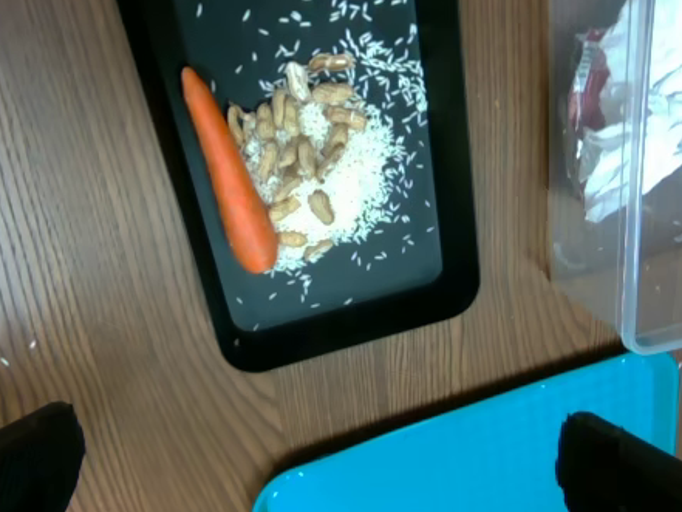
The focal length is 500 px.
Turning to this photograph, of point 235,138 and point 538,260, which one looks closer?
point 235,138

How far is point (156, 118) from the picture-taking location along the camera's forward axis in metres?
0.305

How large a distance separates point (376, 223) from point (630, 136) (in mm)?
170

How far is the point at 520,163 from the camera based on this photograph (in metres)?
0.384

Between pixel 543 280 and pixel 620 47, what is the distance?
185mm

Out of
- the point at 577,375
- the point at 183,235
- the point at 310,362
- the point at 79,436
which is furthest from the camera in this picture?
the point at 577,375

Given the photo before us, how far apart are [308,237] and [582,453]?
0.891 ft

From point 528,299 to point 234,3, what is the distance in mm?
318

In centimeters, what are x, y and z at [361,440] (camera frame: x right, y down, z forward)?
(1.7, 15.8, 43.3)

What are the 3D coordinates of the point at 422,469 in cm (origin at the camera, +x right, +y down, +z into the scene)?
(7.4, 19.4, 45.8)

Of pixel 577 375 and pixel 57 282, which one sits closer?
pixel 57 282

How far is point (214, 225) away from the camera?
337mm

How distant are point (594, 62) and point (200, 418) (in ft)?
1.252

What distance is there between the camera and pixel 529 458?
0.489m

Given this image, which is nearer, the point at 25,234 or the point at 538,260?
the point at 25,234

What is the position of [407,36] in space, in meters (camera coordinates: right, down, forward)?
(0.043, -0.143, 0.328)

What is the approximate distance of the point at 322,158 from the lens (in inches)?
12.89

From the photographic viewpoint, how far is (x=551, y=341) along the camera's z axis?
45.0cm

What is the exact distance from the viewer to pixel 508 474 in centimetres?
48.9

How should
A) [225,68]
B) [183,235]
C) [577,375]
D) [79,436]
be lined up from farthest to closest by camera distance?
[577,375], [183,235], [225,68], [79,436]

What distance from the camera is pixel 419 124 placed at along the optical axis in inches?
13.79

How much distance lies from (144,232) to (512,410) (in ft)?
1.153

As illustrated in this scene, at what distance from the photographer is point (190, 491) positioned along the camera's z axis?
0.407 metres
